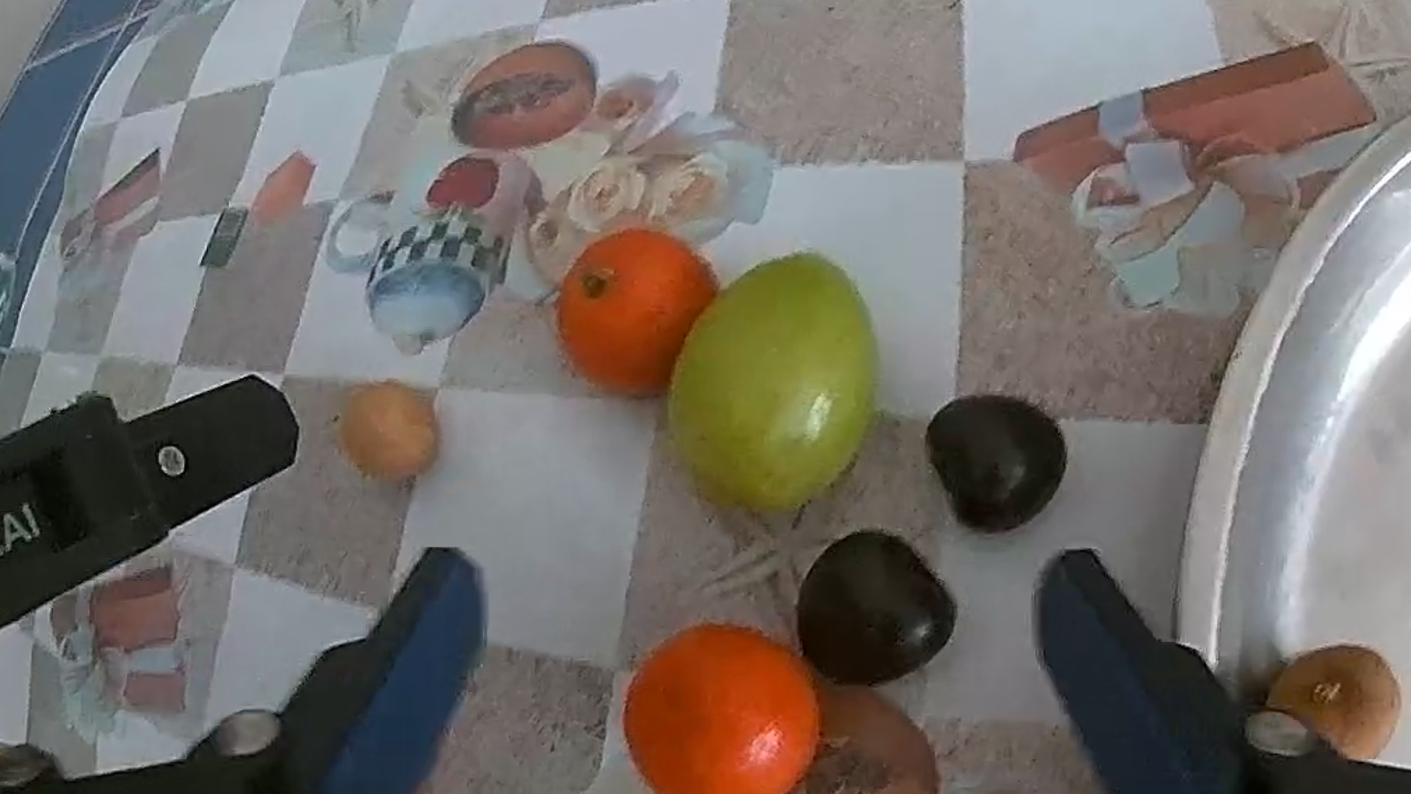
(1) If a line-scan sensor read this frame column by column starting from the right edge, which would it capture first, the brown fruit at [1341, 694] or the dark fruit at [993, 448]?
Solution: The brown fruit
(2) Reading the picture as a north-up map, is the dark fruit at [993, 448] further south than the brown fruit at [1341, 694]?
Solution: No
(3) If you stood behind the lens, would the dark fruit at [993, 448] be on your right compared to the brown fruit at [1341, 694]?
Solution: No
